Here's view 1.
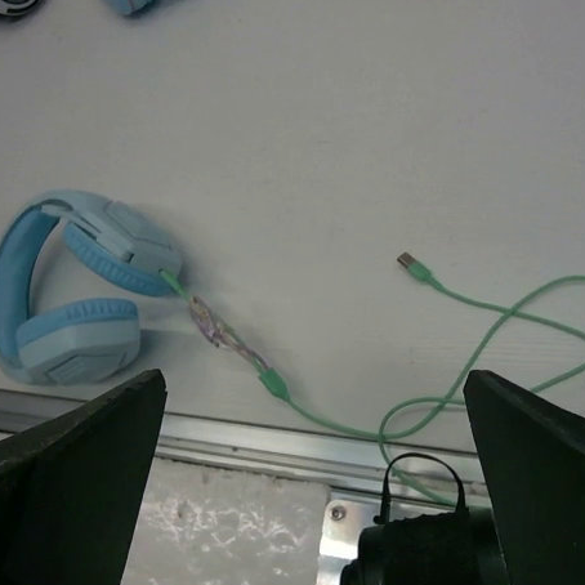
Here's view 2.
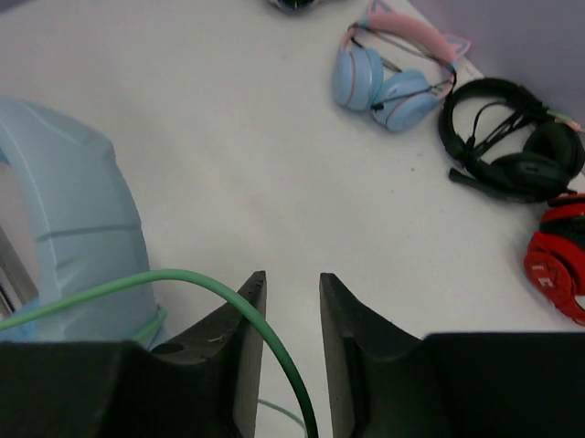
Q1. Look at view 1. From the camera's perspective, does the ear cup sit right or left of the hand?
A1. Left

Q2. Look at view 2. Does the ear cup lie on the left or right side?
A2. Right

